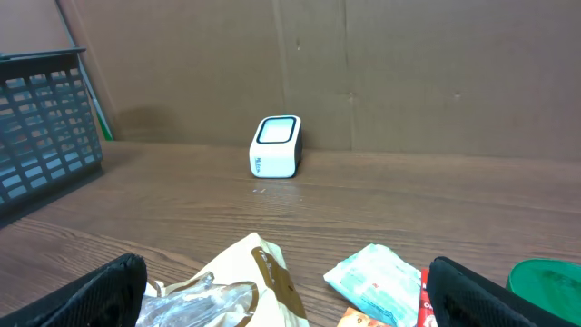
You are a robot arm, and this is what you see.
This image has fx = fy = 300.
How far sideways, vertically and forward or back is the packet seen at (374, 278) from the tool tip in centimeters? Answer in JSON. Count left and down and forward as positive.
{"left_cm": -8.5, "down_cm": 15.4, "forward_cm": 14.5}
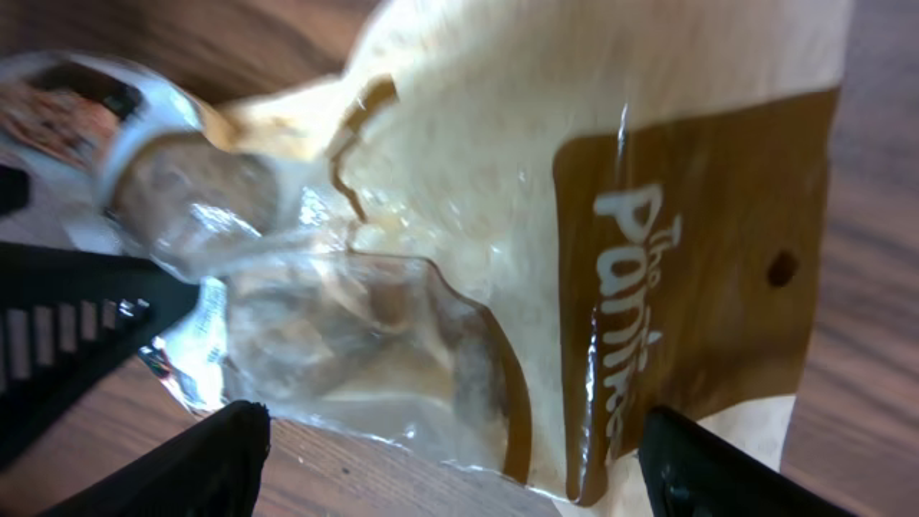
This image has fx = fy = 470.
How far sideways, vertically and forward or back is the brown printed label seen at (691, 194) from the tool tip in centimeters? Answer in JSON. Use signs: + is left and down and forward.
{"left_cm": -5.1, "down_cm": -4.1, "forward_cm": 2.6}
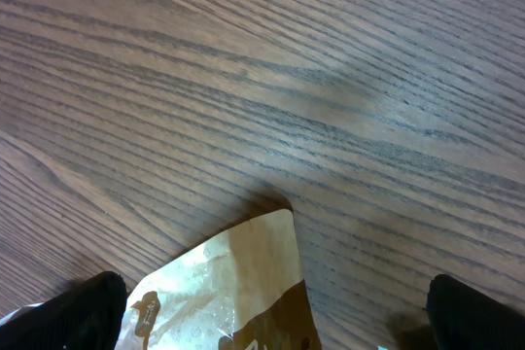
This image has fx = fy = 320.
How far sideways, vertically and forward or back is the brown printed label seen at (279, 330) from the tool tip in centimeters? Answer in JSON. Count left and down and forward as positive.
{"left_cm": -0.1, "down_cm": 6.4, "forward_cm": 3.8}
